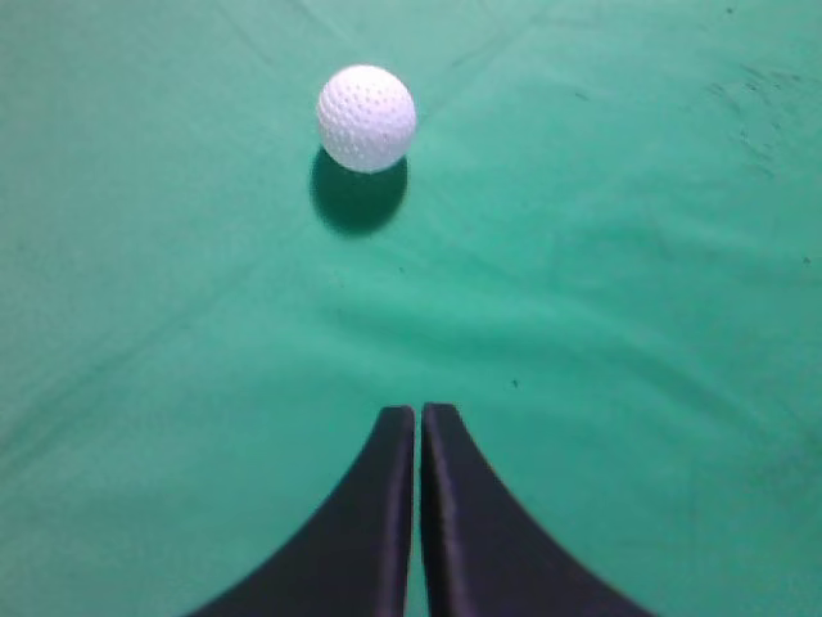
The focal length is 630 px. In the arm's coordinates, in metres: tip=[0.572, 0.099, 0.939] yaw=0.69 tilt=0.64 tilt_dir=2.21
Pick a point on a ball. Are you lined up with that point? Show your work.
Ball: at (366, 115)
Spot straight below the gripper: (405, 459)
Gap right in the picture: about -0.017 m
Gap up in the picture: about 0.121 m
Picture right, in the arm's axes = (cos(yaw), sin(yaw)) = (cos(0.69), sin(0.69)) = (0.771, 0.637)
Picture up, in the arm's axes = (-sin(yaw), cos(yaw)) = (-0.637, 0.771)
Move = gap right * picture right + gap up * picture up = -0.017 * (0.771, 0.637) + 0.121 * (-0.637, 0.771) = (-0.090, 0.082) m
Target = tip + move = (0.572, 0.099) + (-0.090, 0.082) = (0.482, 0.181) m
Length of the move = sqrt((-0.090)^2 + 0.082^2) = 0.122 m
Lined up (within 0.02 m)? 0.122 >= 0.02, so no
